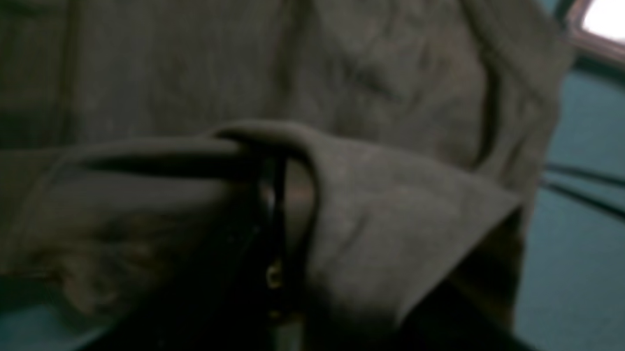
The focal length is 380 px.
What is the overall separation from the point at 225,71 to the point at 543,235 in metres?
0.167

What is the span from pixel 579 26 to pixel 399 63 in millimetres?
79

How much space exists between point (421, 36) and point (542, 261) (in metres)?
0.118

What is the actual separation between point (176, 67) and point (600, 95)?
0.648ft

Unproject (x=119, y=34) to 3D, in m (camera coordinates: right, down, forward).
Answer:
(-0.092, -0.067, 0.186)

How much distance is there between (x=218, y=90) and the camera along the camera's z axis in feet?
0.599

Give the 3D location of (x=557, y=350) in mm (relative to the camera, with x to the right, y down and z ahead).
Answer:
(113, 81, 171)

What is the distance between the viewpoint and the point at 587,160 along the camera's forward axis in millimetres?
177

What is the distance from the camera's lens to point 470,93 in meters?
0.179

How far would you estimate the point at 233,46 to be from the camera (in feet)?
0.609

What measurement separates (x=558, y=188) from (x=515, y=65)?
60 millimetres

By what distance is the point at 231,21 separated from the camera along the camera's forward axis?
0.187 m

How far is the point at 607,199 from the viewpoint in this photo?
17.6cm

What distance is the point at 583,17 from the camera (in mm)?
169

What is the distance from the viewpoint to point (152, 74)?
182 millimetres

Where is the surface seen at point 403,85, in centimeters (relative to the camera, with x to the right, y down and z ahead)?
(4.2, -4.1, 17.7)

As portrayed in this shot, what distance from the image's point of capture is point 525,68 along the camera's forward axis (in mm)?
176
